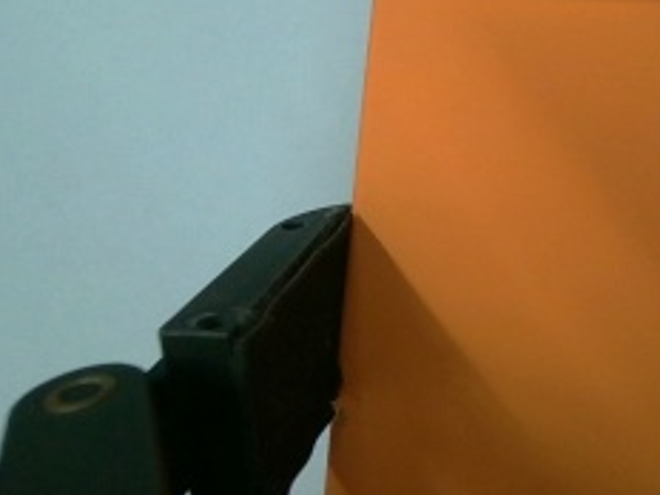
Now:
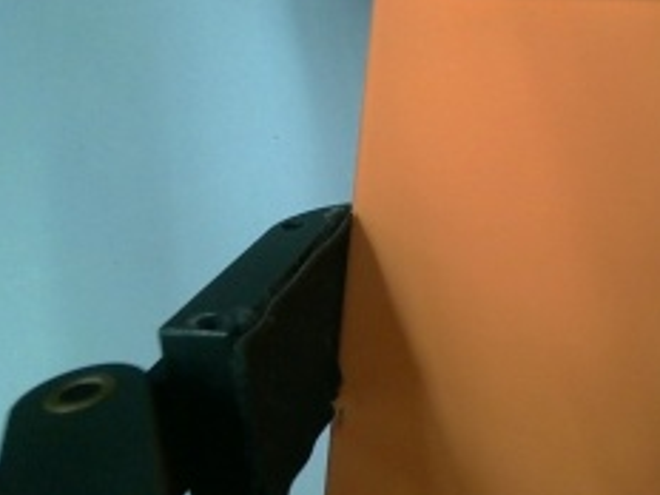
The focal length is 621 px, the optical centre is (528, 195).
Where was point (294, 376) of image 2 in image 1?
on the gripper
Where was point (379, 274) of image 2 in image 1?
moved
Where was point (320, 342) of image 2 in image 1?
on the gripper
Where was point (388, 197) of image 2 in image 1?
moved
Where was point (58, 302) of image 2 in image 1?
out of view
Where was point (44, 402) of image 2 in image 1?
on the gripper
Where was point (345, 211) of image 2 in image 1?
on the gripper
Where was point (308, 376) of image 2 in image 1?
on the gripper
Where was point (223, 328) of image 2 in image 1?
on the gripper
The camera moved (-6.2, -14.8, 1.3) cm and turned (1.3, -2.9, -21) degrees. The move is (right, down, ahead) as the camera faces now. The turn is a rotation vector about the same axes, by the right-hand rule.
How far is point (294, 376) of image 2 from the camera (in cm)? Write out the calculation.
Same point in image 1: it moves with the camera, so can't triangulate
Depth by eye ≈ 6.9 cm
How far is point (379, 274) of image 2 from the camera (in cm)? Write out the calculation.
Same point in image 1: it moved, so can't triangulate
Depth by eye ≈ 8.3 cm
